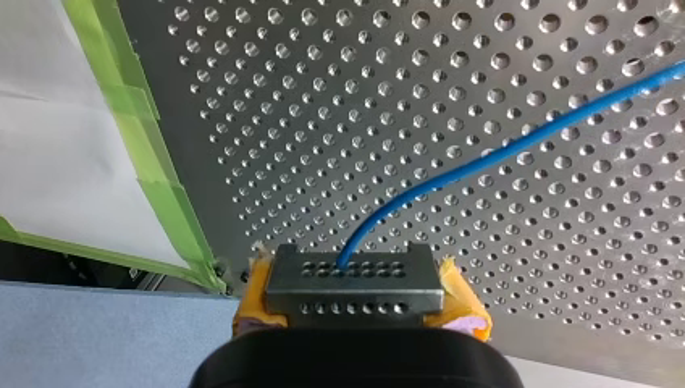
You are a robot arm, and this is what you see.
The depth at point [333, 275] is 115 mm.
From the lens, point [574, 301] is about 354 mm away.
The camera's distance to point [62, 275] is greater than its distance to point [322, 92] by 651 mm.
Measured in 3D, the distance from point [333, 275] to point [322, 92] is 198 mm.
